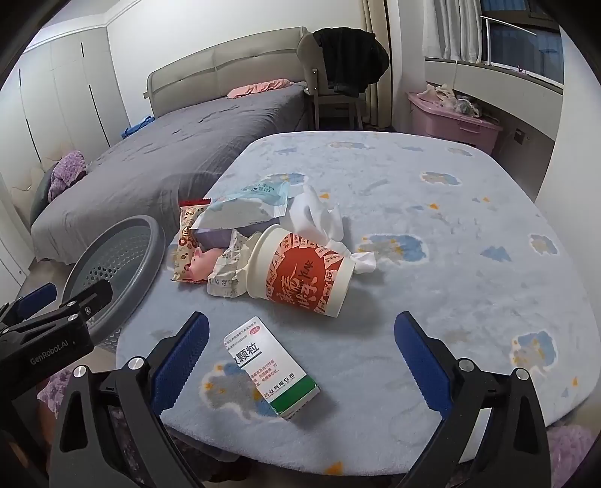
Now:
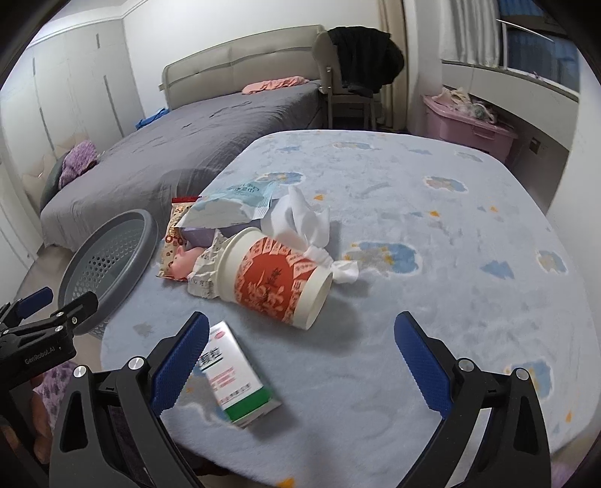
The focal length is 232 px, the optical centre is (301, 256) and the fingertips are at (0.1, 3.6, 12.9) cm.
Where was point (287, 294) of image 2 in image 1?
[320, 285]
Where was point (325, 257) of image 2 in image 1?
[344, 250]
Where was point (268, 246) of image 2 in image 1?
[296, 241]
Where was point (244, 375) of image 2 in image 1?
[286, 367]
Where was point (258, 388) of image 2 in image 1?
[301, 377]
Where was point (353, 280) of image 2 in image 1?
[372, 269]
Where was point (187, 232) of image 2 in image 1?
[200, 234]
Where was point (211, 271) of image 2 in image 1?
[236, 270]
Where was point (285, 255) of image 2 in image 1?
[314, 248]
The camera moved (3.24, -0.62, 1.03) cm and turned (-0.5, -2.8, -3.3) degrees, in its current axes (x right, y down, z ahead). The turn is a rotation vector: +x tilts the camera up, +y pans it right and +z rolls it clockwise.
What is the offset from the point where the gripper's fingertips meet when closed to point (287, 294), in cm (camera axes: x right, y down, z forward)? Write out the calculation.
In image 1: (320, 285)
Lens distortion: small
Without the rotation = (320, 285) rotated by (0.5, 2.8, 3.3) degrees = (330, 284)
Disparity in x = 330 - 287 = 43 px
Pixels from centre = 330 - 301 = 29 px
Depth = (focal length * move right - pixels from centre * move ahead) / disparity = (232 * 3.24 - 29 * 1.03) / 43 = (751.68 - 29.87) / 43 = 721.81 / 43 = 16.8 cm
Right of the camera = (x - centre x) * depth / focal length = (287 - 301) * 16.8 / 232 = -1.0 cm
Down from the camera = (y - centre y) * depth / focal length = (294 - 256) * 16.8 / 232 = 2.8 cm
From the fingertips = (right, down, depth) - fingertips = (-1.0, 2.8, 16.8) - (0.1, 3.6, 12.9) = (-1.1, -0.8, 3.9) cm
If I closed now, would that point be between the fingertips? no
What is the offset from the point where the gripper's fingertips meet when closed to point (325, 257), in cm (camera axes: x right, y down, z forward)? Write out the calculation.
In image 1: (344, 250)
Lens distortion: small
Without the rotation = (344, 250) rotated by (0.5, 2.8, 3.3) degrees = (356, 251)
Disparity in x = 356 - 325 = 31 px
Pixels from centre = 356 - 301 = 55 px
Depth = (focal length * move right - pixels from centre * move ahead) / disparity = (232 * 3.24 - 55 * 1.03) / 31 = (751.68 - 56.65) / 31 = 695.03 / 31 = 22.4 cm
Right of the camera = (x - centre x) * depth / focal length = (325 - 301) * 22.4 / 232 = 2.3 cm
Down from the camera = (y - centre y) * depth / focal length = (257 - 256) * 22.4 / 232 = 0.1 cm
From the fingertips = (right, down, depth) - fingertips = (2.3, 0.1, 22.4) - (0.1, 3.6, 12.9) = (2.2, -3.5, 9.5) cm
If I closed now, would that point be between the fingertips? no
